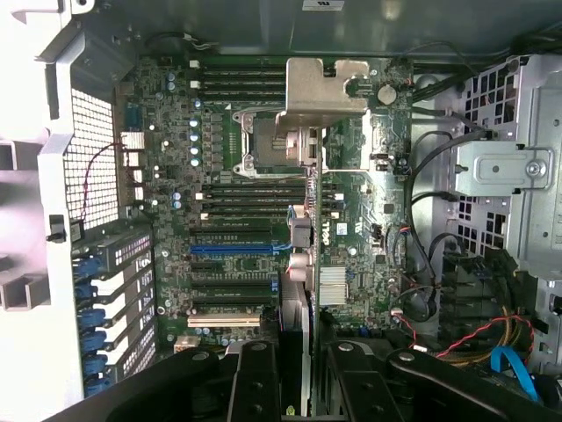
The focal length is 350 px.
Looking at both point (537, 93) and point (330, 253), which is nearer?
point (537, 93)

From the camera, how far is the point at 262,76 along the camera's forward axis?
36.2 centimetres

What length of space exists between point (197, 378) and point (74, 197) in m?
0.207

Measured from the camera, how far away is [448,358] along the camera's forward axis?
32.2 cm

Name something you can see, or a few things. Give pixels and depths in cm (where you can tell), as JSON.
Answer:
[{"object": "motherboard", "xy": [219, 193], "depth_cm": 37.5}, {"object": "gpu", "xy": [300, 265]}, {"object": "processor socket", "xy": [264, 141], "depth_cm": 37.1}]

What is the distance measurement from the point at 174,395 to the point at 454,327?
0.317m

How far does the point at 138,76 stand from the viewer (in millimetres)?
361

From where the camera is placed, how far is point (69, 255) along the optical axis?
0.233m

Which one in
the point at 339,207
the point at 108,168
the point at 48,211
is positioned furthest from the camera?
the point at 339,207

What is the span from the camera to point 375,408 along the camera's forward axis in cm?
7.4

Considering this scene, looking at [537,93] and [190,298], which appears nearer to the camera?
[537,93]

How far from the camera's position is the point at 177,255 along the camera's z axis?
0.387 metres

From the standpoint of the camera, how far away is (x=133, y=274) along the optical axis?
0.334 m

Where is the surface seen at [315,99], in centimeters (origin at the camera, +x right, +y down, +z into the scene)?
(1.1, -3.6, 10.9)

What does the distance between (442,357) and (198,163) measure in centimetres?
30.7

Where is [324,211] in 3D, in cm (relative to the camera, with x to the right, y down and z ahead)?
(4.8, -0.4, 37.7)

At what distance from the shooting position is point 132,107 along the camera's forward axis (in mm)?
359

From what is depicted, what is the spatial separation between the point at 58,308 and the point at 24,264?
0.214 meters
